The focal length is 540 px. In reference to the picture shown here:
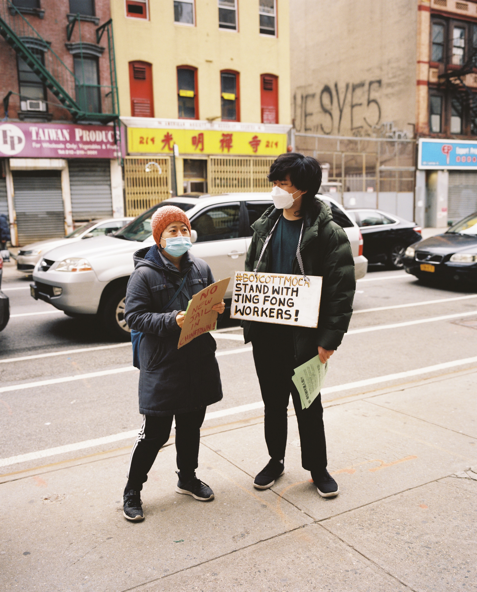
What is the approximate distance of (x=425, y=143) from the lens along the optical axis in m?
27.0

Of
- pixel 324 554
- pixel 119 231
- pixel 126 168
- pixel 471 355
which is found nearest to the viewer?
pixel 324 554

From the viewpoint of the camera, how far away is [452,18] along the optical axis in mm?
27266

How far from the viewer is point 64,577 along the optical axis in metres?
2.48

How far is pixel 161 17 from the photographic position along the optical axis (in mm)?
20609

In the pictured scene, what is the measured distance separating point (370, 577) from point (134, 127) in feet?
66.1

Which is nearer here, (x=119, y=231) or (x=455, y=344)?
(x=455, y=344)

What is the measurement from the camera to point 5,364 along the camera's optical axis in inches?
246

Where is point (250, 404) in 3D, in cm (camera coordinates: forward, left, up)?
(485, -11, -99)

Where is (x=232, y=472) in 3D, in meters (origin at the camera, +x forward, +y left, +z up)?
(3.48, 0.04, -1.15)

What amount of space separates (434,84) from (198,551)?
29.2m

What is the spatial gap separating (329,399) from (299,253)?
7.69 feet

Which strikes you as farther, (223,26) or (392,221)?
(223,26)

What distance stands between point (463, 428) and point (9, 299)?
876 centimetres

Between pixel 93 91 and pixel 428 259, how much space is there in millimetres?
14644

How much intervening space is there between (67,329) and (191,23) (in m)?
17.7

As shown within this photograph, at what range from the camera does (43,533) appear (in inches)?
112

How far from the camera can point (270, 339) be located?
123 inches

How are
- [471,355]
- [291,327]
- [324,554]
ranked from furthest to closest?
[471,355]
[291,327]
[324,554]

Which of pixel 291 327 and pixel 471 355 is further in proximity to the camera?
pixel 471 355

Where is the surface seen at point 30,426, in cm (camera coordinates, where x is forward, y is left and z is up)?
(443, 172, -108)

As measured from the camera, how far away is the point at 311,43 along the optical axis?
104 feet

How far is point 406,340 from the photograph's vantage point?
700 cm
